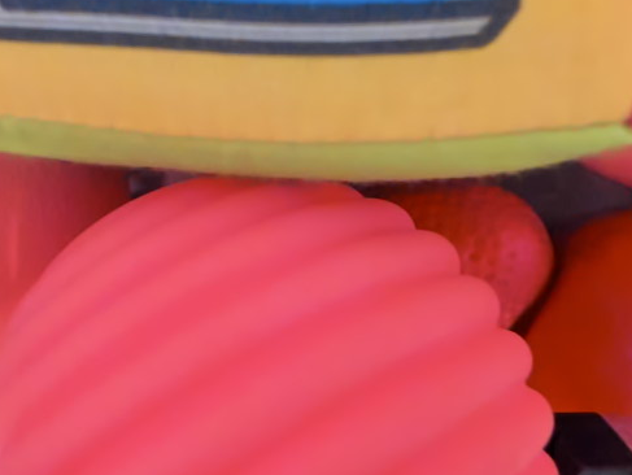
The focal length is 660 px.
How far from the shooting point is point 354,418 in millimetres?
65

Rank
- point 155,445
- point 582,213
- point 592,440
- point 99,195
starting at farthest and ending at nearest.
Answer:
point 582,213, point 99,195, point 592,440, point 155,445

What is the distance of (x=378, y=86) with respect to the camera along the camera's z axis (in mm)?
64

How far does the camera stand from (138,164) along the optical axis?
78 millimetres

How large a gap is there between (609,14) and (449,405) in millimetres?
41

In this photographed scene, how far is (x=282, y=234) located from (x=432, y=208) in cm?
5.2

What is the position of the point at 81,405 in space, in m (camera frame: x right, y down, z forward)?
(-0.024, 0.017, 0.067)

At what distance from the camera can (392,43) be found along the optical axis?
2.50 inches

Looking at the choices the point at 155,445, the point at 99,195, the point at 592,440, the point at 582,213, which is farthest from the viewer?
the point at 582,213

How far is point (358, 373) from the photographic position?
68 millimetres

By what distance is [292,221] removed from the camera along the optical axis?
0.08 meters

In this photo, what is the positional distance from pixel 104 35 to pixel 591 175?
0.383 ft

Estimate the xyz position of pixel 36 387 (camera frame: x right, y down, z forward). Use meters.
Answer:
(-0.030, 0.016, 0.070)

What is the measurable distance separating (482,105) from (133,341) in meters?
0.04

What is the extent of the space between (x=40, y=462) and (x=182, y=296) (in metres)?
0.02

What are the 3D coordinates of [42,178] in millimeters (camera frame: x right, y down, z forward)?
(-45, -10, 107)

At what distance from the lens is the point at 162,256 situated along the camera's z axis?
0.251 feet

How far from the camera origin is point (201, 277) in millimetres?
73

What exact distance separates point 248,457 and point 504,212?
7.8 centimetres

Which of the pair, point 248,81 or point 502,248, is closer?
point 248,81

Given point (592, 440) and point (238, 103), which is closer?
point (238, 103)

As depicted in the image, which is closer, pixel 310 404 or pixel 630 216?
pixel 310 404

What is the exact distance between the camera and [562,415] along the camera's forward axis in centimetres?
9.9
